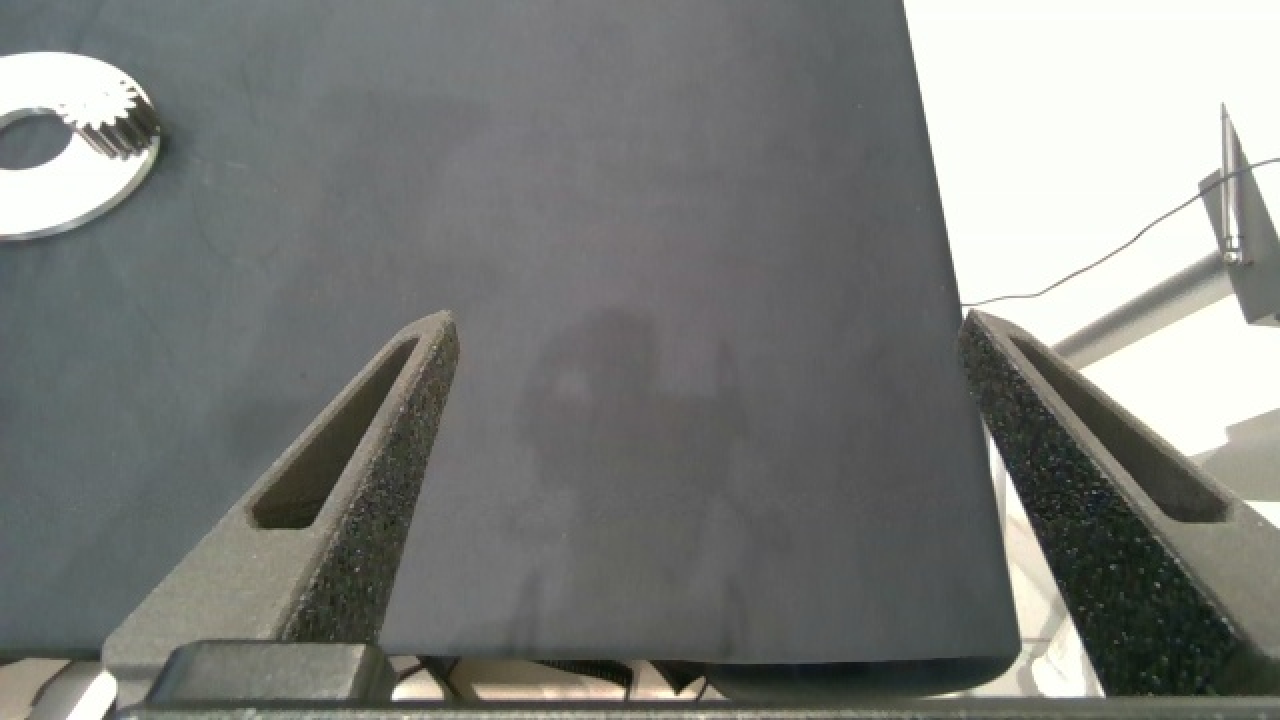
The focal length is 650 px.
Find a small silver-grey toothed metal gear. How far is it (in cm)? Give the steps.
Position in the image: (113, 119)
Edge pixels: (88, 142), (138, 92)
Size in the image = √((138 − 88)² + (142 − 92)²) = 71 px
Real size ≈ 4.1 cm
Depth = focal length × real size ÷ size in the image = 650 × 4.1 ÷ 71 = 37.5 cm
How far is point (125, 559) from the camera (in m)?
0.32
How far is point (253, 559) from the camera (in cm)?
7.2
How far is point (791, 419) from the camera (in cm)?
39.4
